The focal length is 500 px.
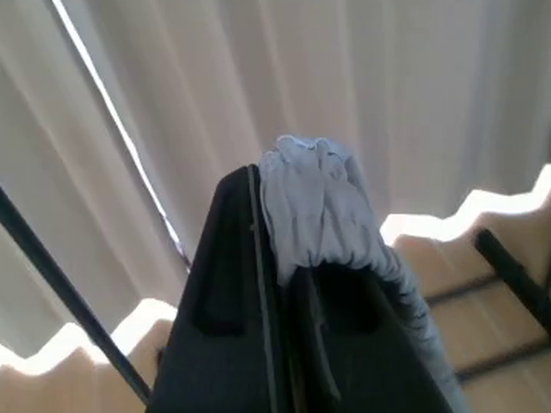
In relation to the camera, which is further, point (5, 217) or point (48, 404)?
point (48, 404)

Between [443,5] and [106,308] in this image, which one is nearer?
[443,5]

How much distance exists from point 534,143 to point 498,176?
99mm

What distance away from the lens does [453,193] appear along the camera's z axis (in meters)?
1.132

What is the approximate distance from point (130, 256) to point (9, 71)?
0.440m

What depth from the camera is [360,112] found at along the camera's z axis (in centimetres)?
89.7

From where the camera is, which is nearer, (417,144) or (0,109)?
(0,109)

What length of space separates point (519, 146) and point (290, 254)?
3.619 feet

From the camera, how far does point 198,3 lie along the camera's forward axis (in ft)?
2.287

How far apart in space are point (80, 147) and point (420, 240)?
0.752 m

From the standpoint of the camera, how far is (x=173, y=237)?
3.231 ft

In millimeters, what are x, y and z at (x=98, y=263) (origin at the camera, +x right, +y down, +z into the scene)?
(-363, 115, 1012)

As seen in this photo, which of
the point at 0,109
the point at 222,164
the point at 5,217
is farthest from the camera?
the point at 222,164

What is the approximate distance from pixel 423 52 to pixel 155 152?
0.480 meters

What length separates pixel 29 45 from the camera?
2.221 feet

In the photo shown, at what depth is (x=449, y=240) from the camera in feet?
3.800

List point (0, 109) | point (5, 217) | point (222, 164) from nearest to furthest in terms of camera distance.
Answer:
point (5, 217)
point (0, 109)
point (222, 164)

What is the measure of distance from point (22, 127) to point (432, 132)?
0.734 meters

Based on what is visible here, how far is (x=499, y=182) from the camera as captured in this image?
1153 mm

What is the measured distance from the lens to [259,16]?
75.8cm

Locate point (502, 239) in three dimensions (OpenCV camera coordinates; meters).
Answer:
(0.477, 0.068, 1.132)

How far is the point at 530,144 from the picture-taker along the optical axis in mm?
1081

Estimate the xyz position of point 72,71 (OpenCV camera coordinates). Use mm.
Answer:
(-291, -195, 703)
